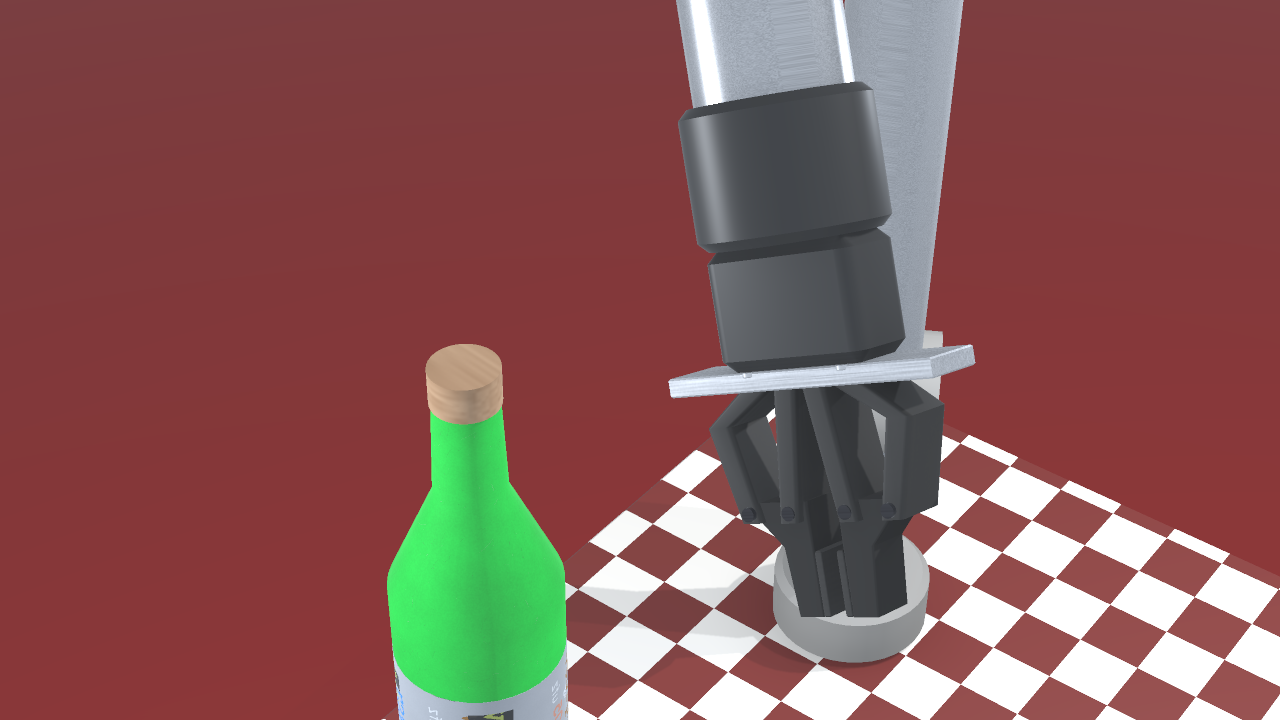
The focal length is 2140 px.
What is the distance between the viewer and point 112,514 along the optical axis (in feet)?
8.025

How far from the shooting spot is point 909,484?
61.6cm

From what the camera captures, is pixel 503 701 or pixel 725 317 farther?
pixel 503 701

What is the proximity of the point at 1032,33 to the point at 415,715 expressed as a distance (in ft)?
8.515

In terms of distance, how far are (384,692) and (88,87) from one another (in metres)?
1.343

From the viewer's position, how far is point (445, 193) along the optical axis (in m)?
2.972

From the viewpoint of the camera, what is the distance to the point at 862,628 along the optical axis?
111.2cm

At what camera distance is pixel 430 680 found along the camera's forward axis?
90.5 cm

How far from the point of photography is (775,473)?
0.661m

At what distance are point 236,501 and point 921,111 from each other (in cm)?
169.3

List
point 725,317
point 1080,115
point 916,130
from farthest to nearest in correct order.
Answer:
1. point 1080,115
2. point 916,130
3. point 725,317

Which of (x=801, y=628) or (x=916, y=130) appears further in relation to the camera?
(x=801, y=628)

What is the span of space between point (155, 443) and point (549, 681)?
1.711 meters

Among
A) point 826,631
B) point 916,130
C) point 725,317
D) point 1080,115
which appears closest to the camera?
point 725,317

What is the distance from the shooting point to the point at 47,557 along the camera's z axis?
7.839 ft

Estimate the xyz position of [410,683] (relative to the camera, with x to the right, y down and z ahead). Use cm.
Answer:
(-9.8, 13.9, 91.7)

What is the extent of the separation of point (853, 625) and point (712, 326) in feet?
5.355

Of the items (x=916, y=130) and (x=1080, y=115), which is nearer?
(x=916, y=130)

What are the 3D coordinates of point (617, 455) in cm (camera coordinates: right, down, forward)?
(-2.7, 11.3, 253.2)

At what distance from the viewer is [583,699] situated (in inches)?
43.73

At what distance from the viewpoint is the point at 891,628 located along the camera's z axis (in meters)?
1.117

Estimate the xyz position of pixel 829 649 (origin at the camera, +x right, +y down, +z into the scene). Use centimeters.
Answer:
(10.0, 15.2, 112.4)

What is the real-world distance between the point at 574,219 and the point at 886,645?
6.050 feet
